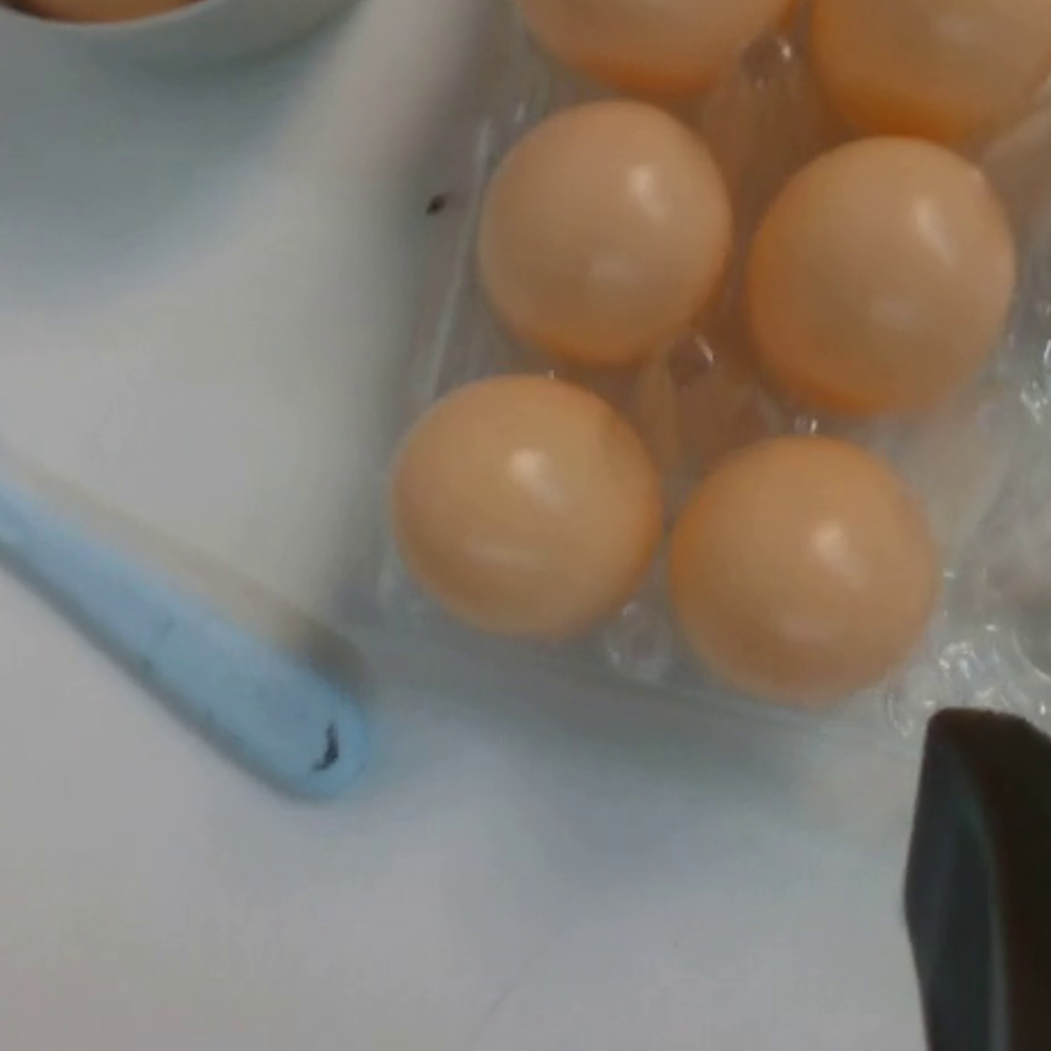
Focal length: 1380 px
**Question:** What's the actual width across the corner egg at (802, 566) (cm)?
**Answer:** 4.3

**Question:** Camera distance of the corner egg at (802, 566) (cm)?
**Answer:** 21.8

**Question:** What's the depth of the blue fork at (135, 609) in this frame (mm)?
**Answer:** 314

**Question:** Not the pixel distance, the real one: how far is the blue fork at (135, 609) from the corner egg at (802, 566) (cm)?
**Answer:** 16.4

